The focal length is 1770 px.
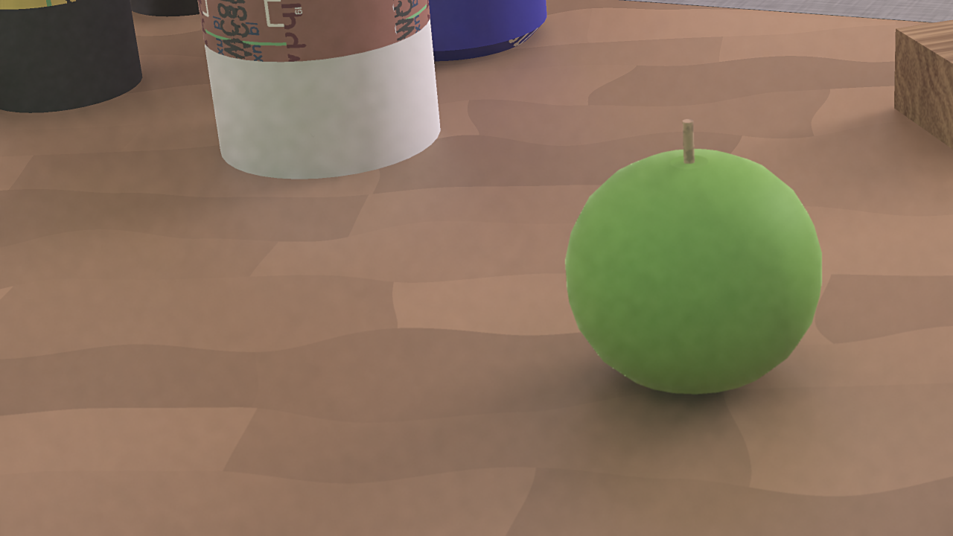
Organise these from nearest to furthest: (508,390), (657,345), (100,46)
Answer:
(657,345) < (508,390) < (100,46)

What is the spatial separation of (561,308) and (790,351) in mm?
79

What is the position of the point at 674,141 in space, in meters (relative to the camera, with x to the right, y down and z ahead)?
(0.065, -0.041, 0.581)

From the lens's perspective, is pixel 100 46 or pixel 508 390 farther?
pixel 100 46

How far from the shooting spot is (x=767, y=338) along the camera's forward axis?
1.319ft

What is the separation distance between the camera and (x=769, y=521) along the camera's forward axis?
0.375m

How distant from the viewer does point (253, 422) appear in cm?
43.2

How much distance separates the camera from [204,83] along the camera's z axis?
67.7cm

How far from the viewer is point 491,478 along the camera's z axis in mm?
399

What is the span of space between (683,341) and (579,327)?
0.033m

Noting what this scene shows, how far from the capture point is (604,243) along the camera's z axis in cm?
40.5

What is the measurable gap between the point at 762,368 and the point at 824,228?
11.0cm

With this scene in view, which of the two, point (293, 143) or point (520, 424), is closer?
point (520, 424)

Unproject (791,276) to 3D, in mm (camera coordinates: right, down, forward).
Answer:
(71, 2, 401)

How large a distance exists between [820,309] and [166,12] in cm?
39.5

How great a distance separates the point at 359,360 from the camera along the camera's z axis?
0.457 m

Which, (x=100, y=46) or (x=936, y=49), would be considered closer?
(x=936, y=49)

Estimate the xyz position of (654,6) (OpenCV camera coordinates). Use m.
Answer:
(0.073, -0.107, 0.721)

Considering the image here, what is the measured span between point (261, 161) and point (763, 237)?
8.99 inches

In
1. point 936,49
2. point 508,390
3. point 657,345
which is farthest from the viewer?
point 936,49

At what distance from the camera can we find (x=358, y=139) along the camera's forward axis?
573 millimetres

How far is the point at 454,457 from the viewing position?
40.9cm

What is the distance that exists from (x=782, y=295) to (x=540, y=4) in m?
0.311
